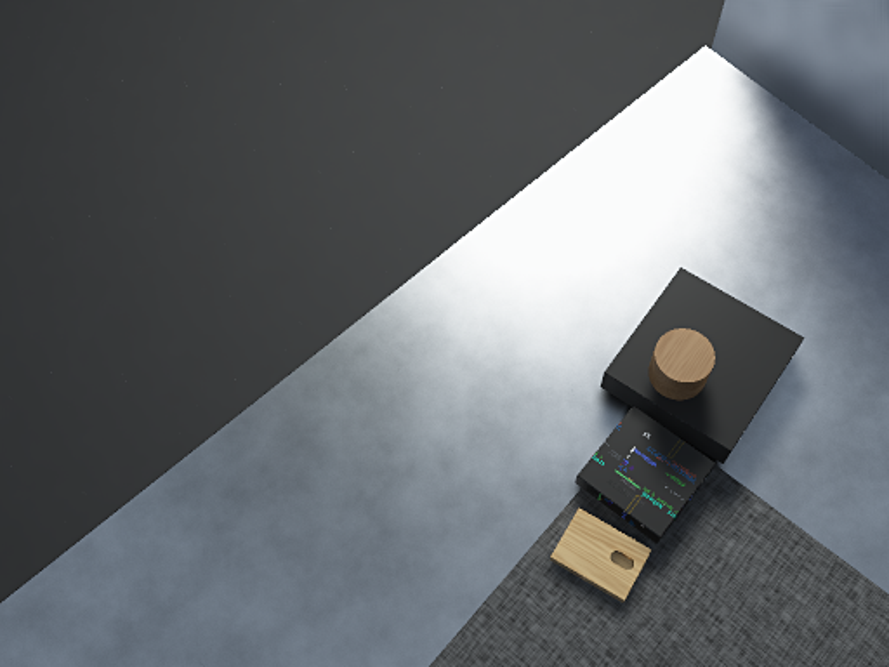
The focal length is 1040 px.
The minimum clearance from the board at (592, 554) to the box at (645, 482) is 0.9 centimeters.
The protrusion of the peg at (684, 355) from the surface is 3.7 centimeters.
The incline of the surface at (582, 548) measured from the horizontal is 0 deg.
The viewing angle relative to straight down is 27 deg.
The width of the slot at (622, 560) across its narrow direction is 1.1 centimeters.
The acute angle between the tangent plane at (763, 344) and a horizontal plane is 0 deg.
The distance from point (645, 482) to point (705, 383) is 10.3 centimeters.
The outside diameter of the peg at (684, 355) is 5.0 centimeters.
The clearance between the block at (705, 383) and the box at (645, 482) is 0.6 centimeters.
